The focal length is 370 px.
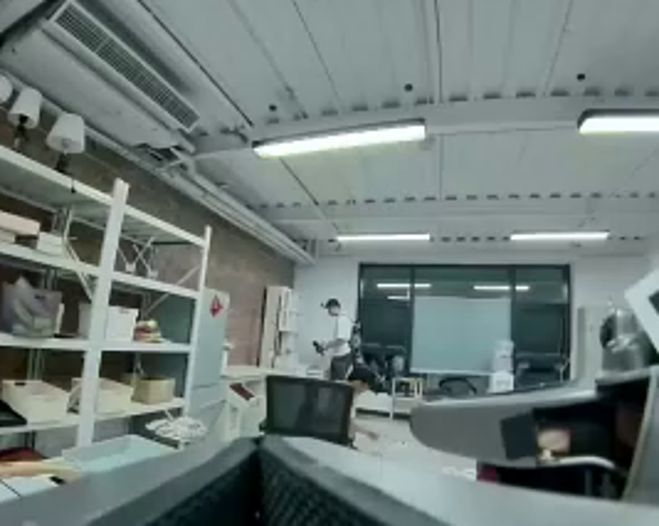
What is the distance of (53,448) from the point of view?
2018 millimetres

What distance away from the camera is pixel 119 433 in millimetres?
2718

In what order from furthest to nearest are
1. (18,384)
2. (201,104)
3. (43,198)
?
(201,104) > (43,198) > (18,384)

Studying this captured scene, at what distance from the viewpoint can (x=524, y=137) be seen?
309.8 centimetres

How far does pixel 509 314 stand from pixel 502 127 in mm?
4280

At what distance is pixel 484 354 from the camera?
5970 millimetres

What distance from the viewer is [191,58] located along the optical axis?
2004mm

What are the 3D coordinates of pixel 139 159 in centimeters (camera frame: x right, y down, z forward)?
(-161.2, -91.3, 286.6)

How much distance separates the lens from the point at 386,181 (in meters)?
4.162

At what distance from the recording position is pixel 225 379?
11.451 ft

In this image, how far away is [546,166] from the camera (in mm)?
3564

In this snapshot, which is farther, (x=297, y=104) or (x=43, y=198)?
(x=297, y=104)

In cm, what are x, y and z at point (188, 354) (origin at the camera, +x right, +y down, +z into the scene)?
(-109.4, 73.8, 276.0)

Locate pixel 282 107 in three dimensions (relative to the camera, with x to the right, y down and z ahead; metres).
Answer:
(-0.339, -1.234, 2.808)

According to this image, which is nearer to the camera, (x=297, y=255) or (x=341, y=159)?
(x=341, y=159)

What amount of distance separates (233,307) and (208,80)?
3100 millimetres

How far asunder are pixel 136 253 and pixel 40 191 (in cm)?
126.5

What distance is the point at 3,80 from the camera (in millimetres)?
1245

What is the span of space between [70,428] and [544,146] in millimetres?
4574

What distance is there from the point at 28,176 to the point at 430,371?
19.699 feet

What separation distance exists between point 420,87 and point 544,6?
989 mm

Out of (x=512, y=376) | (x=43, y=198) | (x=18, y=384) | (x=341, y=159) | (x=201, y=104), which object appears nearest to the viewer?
(x=18, y=384)

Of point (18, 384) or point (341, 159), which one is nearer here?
point (18, 384)
